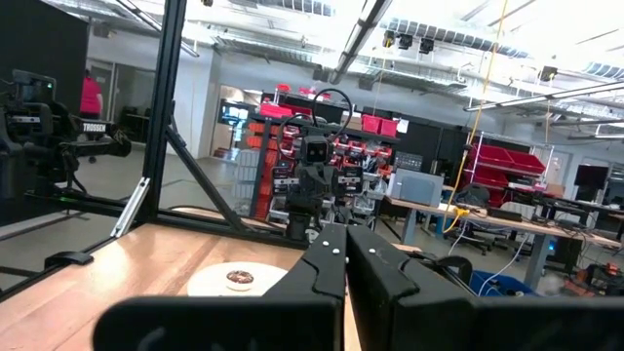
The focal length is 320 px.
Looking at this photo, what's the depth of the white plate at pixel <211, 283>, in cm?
The camera is 50.8 centimetres from the white plate at pixel <211, 283>.
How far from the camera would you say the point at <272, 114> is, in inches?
109.7 inches.
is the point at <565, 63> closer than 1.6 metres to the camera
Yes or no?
no
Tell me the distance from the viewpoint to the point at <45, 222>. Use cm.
264.2 centimetres from the camera.
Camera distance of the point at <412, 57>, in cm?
About 448.2 centimetres from the camera.
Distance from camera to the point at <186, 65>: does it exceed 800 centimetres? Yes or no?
no
